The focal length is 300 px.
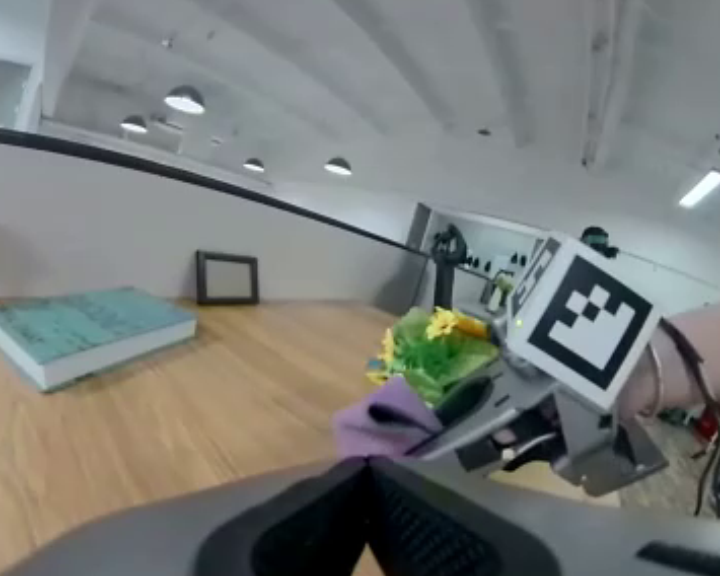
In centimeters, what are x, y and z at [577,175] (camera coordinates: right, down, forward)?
(358.6, -191.9, 432.3)

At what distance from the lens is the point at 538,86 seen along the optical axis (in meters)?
3.185

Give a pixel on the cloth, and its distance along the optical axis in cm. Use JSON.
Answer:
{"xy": [380, 422], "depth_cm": 19.9}

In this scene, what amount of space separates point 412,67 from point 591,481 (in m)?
4.869

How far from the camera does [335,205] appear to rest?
6.410 m

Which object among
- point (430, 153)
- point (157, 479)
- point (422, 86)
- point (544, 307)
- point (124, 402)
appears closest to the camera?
point (544, 307)

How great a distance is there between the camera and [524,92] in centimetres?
344.4

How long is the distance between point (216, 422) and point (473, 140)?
6.316 m

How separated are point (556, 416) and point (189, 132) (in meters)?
7.157

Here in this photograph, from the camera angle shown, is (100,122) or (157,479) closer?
(157,479)

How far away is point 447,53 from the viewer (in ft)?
10.859

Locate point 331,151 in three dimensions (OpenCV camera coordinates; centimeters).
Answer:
(-62.4, -303.4, 646.4)

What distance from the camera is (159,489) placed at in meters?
0.164

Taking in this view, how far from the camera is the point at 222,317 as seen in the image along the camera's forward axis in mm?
553

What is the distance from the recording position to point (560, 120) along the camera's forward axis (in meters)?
3.603

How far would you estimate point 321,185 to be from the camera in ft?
21.348

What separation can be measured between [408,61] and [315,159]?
3.308m

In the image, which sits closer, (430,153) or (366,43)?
(366,43)
